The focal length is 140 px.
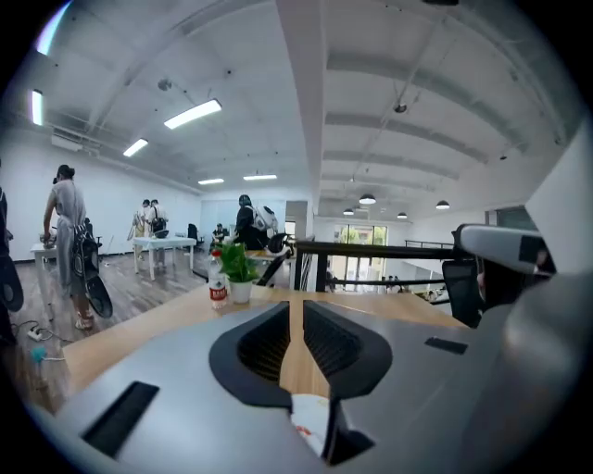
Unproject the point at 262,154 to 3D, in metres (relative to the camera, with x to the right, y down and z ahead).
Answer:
(-1.125, -2.749, 4.332)

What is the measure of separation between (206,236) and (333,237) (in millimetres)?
6305

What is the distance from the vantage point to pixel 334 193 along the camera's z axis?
261.58 inches

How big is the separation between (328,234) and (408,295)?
6865mm

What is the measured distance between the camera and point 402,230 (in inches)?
273.57

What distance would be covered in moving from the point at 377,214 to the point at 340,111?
5.89m

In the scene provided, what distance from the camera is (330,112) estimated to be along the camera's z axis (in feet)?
8.35

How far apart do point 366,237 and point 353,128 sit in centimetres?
576.4

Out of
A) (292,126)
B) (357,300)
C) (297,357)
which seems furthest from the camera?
(292,126)

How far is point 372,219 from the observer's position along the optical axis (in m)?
7.04

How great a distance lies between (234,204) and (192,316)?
19.669 feet

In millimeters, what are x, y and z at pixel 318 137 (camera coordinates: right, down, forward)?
(261, -1128, 1424)

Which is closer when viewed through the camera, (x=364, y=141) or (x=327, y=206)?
(x=364, y=141)

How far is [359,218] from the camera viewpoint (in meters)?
7.16

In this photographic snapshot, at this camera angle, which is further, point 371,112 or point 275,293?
point 371,112

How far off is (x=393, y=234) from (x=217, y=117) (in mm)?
9146

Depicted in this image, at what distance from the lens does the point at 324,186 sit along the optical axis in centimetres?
642.3

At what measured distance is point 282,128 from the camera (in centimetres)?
306.7

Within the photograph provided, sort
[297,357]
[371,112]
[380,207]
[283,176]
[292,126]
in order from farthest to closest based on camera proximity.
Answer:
[380,207] → [283,176] → [292,126] → [371,112] → [297,357]

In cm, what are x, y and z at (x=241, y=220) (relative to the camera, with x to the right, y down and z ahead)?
(-78.2, -19.8, 193.8)

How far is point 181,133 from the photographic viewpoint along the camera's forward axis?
272.6cm

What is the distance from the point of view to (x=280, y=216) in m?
5.80

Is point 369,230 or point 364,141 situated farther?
point 369,230
